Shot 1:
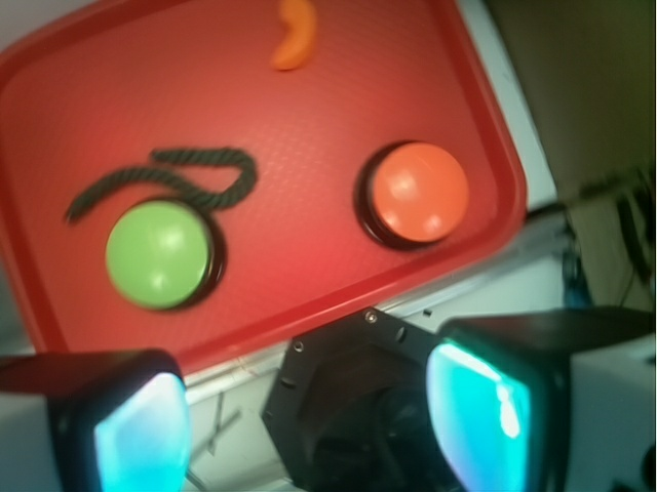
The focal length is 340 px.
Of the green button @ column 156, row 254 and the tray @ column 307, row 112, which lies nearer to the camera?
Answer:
green button
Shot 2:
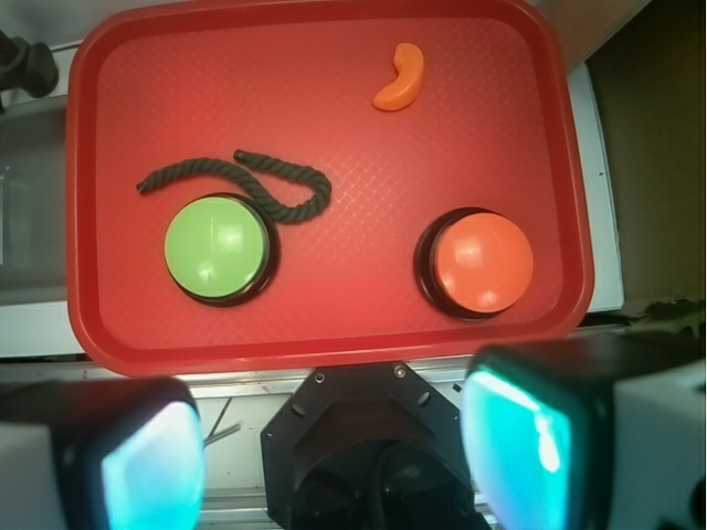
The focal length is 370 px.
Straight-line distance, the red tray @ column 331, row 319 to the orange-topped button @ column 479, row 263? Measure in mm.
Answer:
117
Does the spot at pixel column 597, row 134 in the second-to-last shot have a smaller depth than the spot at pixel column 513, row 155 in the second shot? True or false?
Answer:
true
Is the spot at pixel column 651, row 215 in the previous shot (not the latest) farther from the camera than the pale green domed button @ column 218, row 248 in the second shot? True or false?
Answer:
true
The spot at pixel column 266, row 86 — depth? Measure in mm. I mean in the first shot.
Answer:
268
